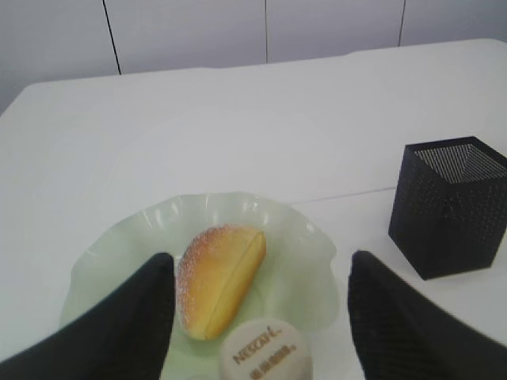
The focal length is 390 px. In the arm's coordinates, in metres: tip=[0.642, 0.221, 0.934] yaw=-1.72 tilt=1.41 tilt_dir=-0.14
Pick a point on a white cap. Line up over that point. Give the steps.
White cap: at (266, 350)
Where the gripper would land: (261, 335)
Offset right in the image ≈ 0.002 m
Offset up in the image ≈ -0.005 m
Image right, in the arm's axes = (cos(yaw), sin(yaw)) = (cos(-1.72), sin(-1.72)) = (-0.149, -0.989)
Image up, in the arm's axes = (-sin(yaw), cos(yaw)) = (0.989, -0.149)
Move = offset right × image right + offset up × image up = 0.002 × (-0.149, -0.989) + (-0.005) × (0.989, -0.149) = (-0.005, -0.001) m
New position = tip + move = (0.642, 0.221) + (-0.005, -0.001) = (0.637, 0.220) m
Length of the move = √((-0.005)² + (-0.001)²) = 0.005 m
Already lined up (within 0.02 m)? 0.005 < 0.02, so yes
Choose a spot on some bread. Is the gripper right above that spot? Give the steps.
Bread: at (220, 261)
Where the gripper would land: (261, 335)
Offset right in the image ≈ -0.032 m
Offset up in the image ≈ 0.148 m
Image right, in the arm's axes = (cos(yaw), sin(yaw)) = (cos(-1.72), sin(-1.72)) = (-0.149, -0.989)
Image up, in the arm's axes = (-sin(yaw), cos(yaw)) = (0.989, -0.149)
Move = offset right × image right + offset up × image up = -0.032 × (-0.149, -0.989) + 0.148 × (0.989, -0.149) = (0.151, 0.010) m
New position = tip + move = (0.642, 0.221) + (0.151, 0.010) = (0.793, 0.231) m
Length of the move = √(0.151² + 0.010²) = 0.151 m
Lined up (within 0.02 m)? 0.151 ≥ 0.02, so no
